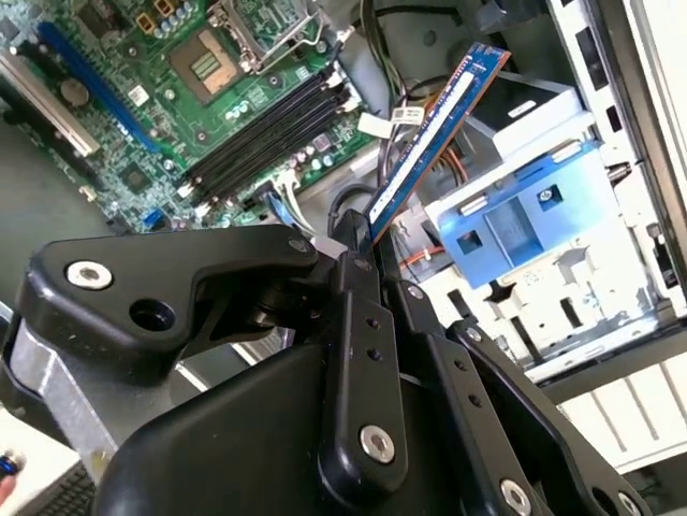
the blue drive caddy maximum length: 82 mm.
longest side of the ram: 69 mm.
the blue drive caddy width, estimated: 43 mm.
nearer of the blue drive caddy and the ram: The ram.
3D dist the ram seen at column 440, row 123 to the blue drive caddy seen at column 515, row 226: 104 mm.
